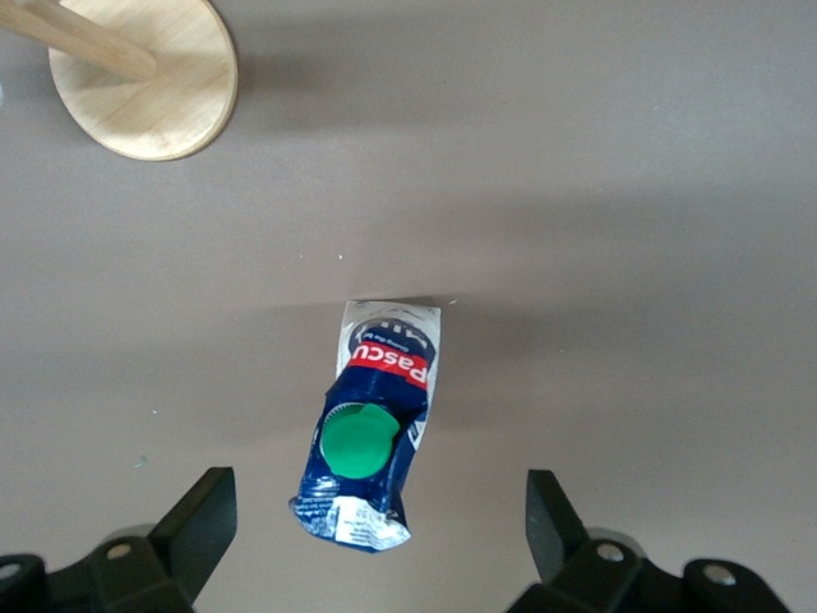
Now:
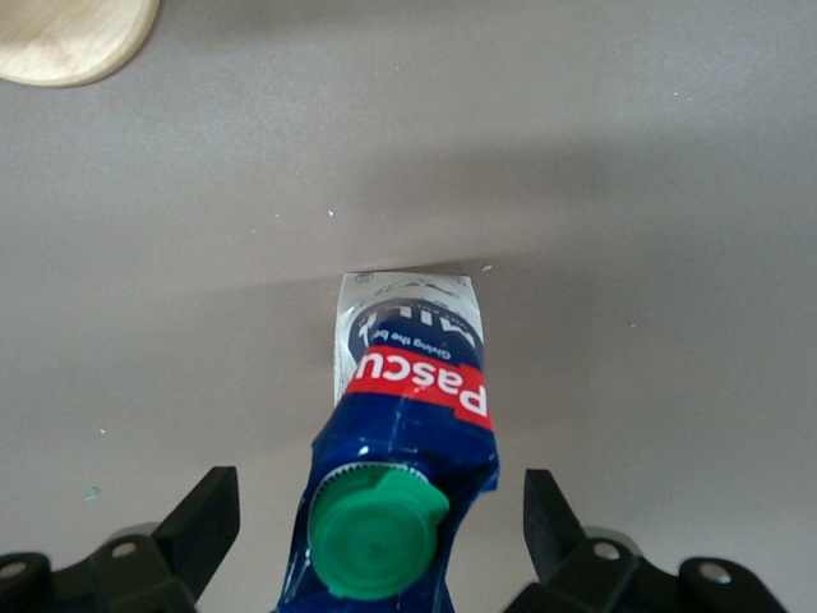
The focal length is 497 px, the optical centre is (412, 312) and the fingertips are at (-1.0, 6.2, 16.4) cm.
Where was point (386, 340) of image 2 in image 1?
[371, 338]
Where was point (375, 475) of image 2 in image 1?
[360, 407]
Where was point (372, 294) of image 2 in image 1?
[366, 315]
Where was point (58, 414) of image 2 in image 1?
[122, 397]
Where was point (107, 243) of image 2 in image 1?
[176, 270]
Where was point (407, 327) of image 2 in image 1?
[384, 332]
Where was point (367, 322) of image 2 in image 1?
[360, 330]
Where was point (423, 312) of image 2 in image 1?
[396, 325]
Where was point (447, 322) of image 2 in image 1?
[410, 332]
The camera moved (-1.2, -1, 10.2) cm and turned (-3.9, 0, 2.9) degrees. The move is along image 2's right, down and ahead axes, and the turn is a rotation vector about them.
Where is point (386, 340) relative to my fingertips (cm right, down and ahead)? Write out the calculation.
Match in image 1: (371, 338)
Lens distortion: small, but the point shifts too little to triangulate reliably
Estimated depth ~ 14.9 cm
Right of the camera = (x - centre x) * depth / focal length = (386 - 412) * 14.9 / 497 = -0.8 cm
Down from the camera = (y - centre y) * depth / focal length = (340 - 312) * 14.9 / 497 = 0.8 cm
Offset = (right, down, depth) - fingertips = (-0.8, 0.8, 14.9) - (-1.0, 6.2, 16.4) = (0.2, -5.4, -1.5) cm
Would closing now pinch that exact spot? no
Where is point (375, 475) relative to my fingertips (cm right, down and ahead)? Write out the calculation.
Match in image 1: (360, 407)
Lens distortion: small
Without the rotation = (360, 407) rotated by (3.9, 0, -2.9) degrees = (365, 375)
Parallax in y = 375 - 475 = -100 px
Pixels from centre = 375 - 312 = 63 px
Depth = (focal length * move down - pixels from centre * move ahead) / parallax = (497 * (-1) - 63 * 10.2) / (-100) = (-497 - 642.6) / (-100) = -1139.6 / (-100) = 11.4 cm
Right of the camera = (x - centre x) * depth / focal length = (375 - 412) * 11.4 / 497 = -0.8 cm
Down from the camera = (y - centre y) * depth / focal length = (475 - 312) * 11.4 / 497 = 3.7 cm
Offset = (right, down, depth) - fingertips = (-0.8, 3.7, 11.4) - (-1.0, 6.2, 16.4) = (0.2, -2.5, -5.0) cm
Would closing now pinch that exact spot? no
